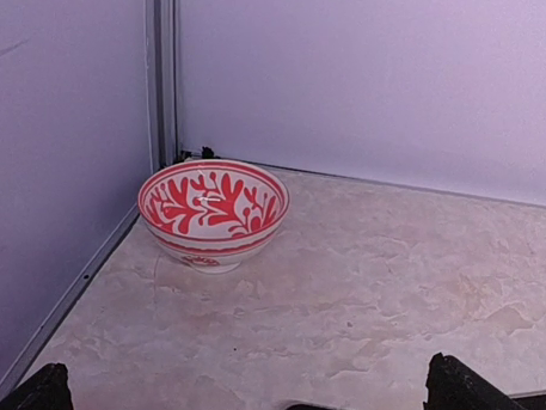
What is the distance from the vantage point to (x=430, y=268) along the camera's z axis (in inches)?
13.71

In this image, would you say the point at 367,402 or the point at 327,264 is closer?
the point at 367,402

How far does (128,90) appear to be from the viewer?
0.418 metres

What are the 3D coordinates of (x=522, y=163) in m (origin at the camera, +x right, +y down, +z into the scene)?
(0.313, -0.048, 0.464)

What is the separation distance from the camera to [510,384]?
0.798ft

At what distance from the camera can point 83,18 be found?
308mm

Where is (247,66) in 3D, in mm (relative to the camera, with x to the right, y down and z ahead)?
(-28, -159, 466)

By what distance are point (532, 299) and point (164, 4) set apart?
0.471 metres

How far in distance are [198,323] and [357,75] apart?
31.6 cm

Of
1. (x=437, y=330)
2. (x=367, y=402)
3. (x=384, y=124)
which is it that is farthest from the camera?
(x=384, y=124)

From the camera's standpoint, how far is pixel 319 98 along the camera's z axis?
1.547ft

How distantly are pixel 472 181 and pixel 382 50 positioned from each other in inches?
7.77

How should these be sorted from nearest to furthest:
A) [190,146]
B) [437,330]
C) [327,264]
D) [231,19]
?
1. [437,330]
2. [327,264]
3. [231,19]
4. [190,146]

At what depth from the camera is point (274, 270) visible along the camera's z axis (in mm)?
336

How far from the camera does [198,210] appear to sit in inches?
14.13

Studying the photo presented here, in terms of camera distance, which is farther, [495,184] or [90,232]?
[495,184]

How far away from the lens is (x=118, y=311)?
0.933 feet

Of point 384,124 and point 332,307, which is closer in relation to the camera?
point 332,307

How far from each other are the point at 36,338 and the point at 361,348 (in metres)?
0.251

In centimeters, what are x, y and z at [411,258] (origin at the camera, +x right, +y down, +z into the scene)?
(12.3, 4.8, 35.9)

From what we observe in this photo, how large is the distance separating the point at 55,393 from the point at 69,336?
20.1 cm

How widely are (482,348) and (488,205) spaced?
8.74 inches

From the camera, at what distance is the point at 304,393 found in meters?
0.240
